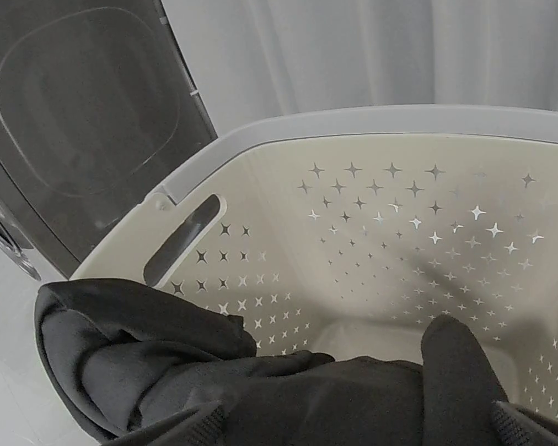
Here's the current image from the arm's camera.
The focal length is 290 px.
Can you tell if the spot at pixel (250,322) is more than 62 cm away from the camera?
no
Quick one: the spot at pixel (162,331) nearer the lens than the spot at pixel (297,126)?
yes
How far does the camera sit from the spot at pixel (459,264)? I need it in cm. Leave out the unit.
27.3
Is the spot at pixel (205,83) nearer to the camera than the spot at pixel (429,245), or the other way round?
spot at pixel (429,245)
